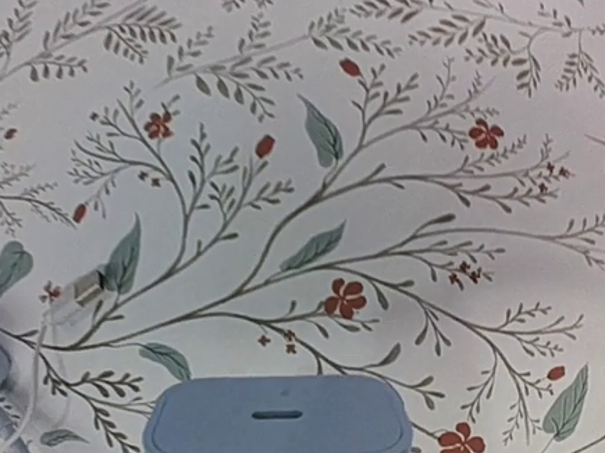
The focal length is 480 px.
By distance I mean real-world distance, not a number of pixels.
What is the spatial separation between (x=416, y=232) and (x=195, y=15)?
0.456 ft

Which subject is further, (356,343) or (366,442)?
(356,343)

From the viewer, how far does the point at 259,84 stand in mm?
195

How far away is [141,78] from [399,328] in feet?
0.506

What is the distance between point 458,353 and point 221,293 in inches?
3.75

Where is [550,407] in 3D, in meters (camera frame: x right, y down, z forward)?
(0.103, 0.073, 0.168)

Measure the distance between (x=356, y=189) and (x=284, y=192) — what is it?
0.093 ft

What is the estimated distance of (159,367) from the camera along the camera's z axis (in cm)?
17.7

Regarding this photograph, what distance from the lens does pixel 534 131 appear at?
187 millimetres

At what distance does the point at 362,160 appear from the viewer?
18.8cm

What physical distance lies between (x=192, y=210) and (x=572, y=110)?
0.173 m

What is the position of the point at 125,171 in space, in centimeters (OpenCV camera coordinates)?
(-7.5, -2.4, 19.1)

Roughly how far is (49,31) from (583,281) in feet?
0.915

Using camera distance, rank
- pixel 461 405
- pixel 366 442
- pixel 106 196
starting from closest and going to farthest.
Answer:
pixel 366 442, pixel 461 405, pixel 106 196

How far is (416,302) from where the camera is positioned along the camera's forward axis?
0.583ft

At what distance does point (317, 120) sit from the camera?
19.2 cm

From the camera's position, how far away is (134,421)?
17.4 centimetres

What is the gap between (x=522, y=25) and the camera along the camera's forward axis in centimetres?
19.6

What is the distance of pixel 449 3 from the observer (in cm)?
19.9

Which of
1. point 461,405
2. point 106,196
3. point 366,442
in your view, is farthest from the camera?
point 106,196

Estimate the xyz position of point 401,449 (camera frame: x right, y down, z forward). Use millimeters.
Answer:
(15, 33, 64)

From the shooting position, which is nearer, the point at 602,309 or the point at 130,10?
the point at 602,309
